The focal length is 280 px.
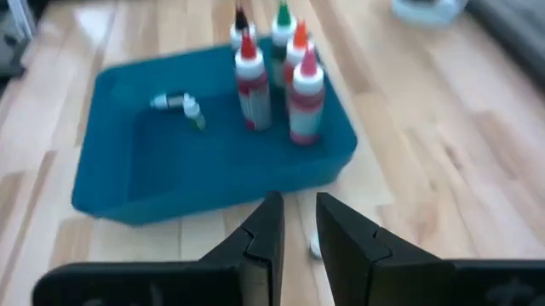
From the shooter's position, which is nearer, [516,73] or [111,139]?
[111,139]

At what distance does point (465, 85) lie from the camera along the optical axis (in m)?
0.35

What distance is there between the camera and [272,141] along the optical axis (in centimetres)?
33.1

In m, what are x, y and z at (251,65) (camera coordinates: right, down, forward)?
(-0.020, -0.084, 0.260)

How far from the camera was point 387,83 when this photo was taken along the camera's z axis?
1.205 ft

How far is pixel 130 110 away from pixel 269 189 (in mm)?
224

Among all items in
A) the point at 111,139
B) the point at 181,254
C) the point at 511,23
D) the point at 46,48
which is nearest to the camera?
the point at 181,254

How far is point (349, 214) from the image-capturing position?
8.3 centimetres

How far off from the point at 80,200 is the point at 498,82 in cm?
49.3

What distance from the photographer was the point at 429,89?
35.6 centimetres

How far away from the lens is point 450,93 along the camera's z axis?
35.0 centimetres

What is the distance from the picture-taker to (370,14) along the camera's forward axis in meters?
0.45

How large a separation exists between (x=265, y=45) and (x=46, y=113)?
1.065 ft

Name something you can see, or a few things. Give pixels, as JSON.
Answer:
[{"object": "loose bottle", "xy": [314, 247]}]

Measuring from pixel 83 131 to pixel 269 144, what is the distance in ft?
0.82

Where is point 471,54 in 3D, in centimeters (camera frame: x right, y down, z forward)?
(27.8, -14.0, 38.4)

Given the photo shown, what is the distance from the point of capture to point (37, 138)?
36.2cm

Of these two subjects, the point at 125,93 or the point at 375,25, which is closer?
the point at 125,93
